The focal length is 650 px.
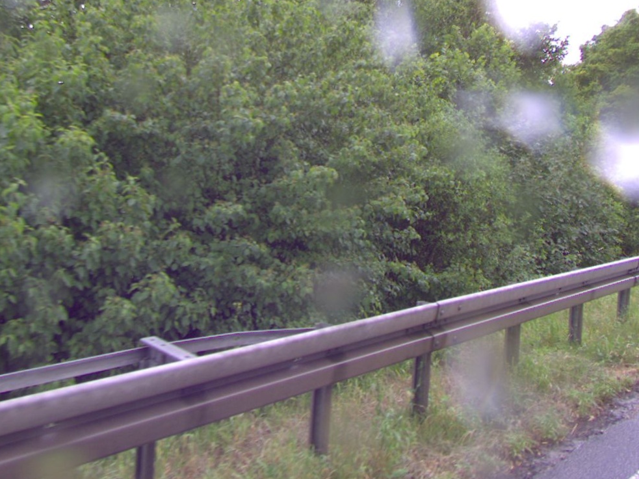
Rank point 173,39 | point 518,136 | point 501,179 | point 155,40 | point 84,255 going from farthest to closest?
point 518,136, point 501,179, point 173,39, point 155,40, point 84,255

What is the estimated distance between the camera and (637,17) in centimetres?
2875

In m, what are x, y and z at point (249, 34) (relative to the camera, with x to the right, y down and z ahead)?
(-0.58, -1.65, 5.27)

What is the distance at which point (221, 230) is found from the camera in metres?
5.39

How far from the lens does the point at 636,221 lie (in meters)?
13.4

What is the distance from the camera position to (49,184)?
156 inches

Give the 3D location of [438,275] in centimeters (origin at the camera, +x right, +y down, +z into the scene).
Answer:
(125, 36, 746)

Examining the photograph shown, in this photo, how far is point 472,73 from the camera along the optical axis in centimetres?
1233

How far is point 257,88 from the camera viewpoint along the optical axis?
5270mm

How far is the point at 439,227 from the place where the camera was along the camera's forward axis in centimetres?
971

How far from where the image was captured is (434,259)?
29.6ft

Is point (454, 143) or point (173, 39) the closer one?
point (173, 39)

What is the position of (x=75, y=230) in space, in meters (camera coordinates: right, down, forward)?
(-1.61, -0.05, 4.09)

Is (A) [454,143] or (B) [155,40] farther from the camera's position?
(A) [454,143]

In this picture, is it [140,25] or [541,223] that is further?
[541,223]

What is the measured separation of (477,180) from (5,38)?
6.07 m

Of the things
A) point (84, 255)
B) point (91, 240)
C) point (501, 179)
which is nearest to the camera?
point (84, 255)

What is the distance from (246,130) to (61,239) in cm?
180

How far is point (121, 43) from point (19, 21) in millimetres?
2073

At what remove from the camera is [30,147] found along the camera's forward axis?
13.3 feet

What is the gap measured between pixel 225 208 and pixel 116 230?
774 mm

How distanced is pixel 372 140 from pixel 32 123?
296 centimetres

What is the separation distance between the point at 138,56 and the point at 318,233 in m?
1.99
